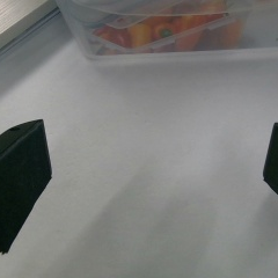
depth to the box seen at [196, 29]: 0.156m
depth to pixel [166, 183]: 0.133m
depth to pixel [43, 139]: 0.093m
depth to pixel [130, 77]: 0.174m
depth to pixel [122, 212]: 0.129m
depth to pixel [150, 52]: 0.176m
